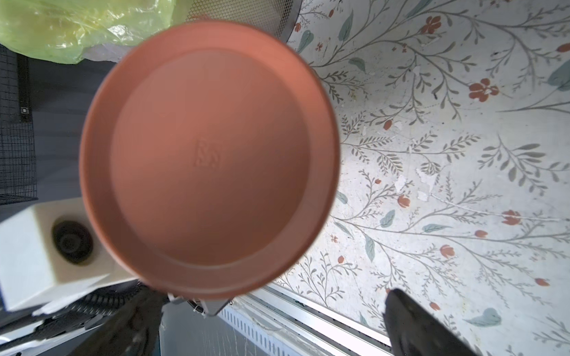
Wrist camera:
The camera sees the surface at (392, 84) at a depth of 25.5 centimeters.
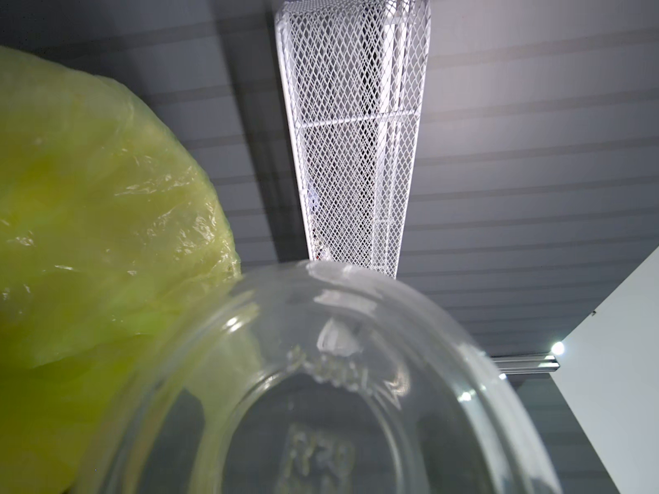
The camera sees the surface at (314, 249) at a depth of 31.9 centimeters.
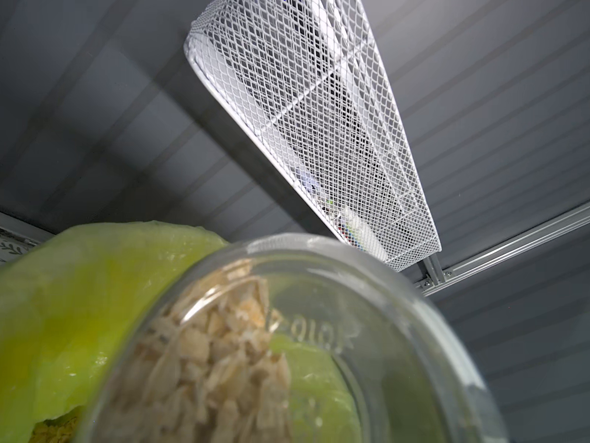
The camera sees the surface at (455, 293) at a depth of 69.9 centimeters.
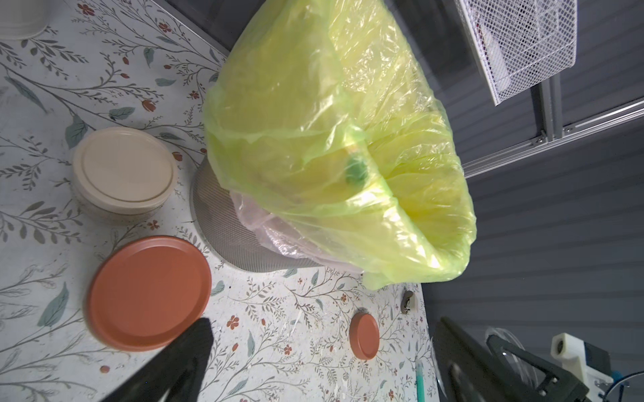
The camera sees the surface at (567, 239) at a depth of 58.3 centimeters.
